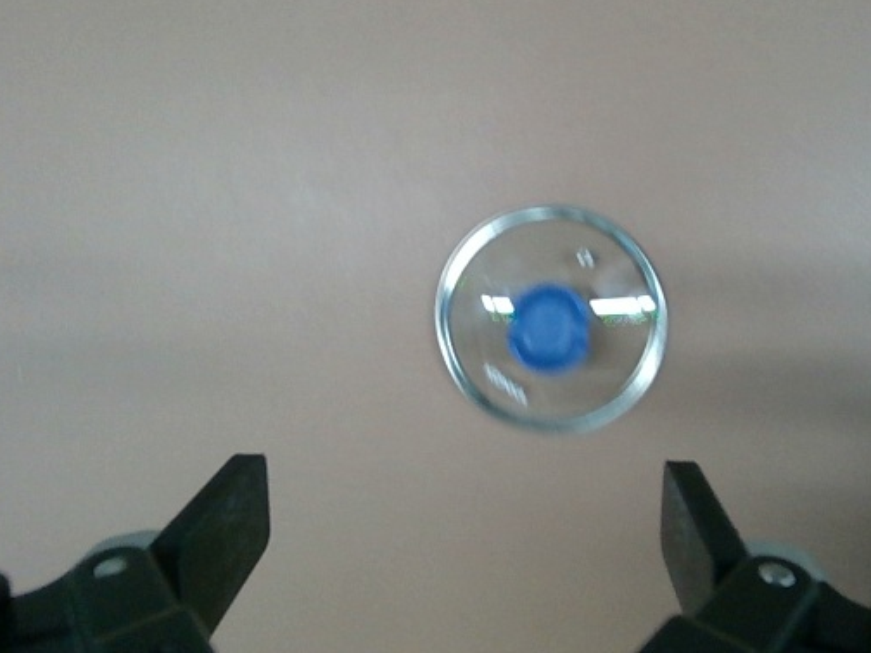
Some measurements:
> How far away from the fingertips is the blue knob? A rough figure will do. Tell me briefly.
The blue knob is located 12 inches from the end effector's fingertips.
